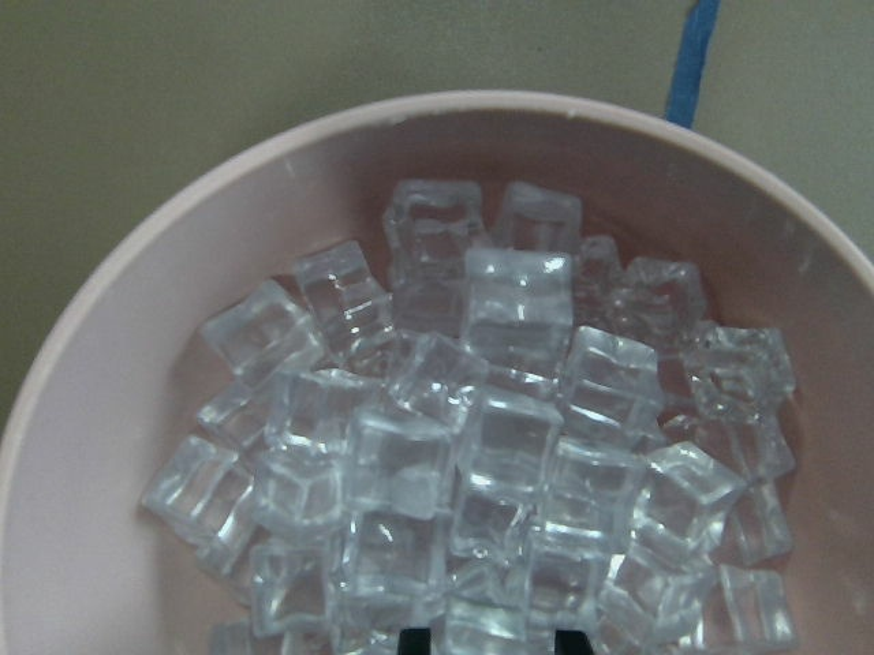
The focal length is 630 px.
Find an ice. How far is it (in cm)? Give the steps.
Location: (265, 333)
Edges: (228, 364), (306, 311)
Span in pixels = √((306 - 228)² + (364 - 311)²) = 94 px
Physical span ≈ 2.5 cm
Depth = focal length · physical span / span in pixels = 630 · 2.5 / 94 = 16.8 cm
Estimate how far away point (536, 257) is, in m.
0.15
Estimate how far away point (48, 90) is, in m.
0.21
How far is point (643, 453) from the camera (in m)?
0.17
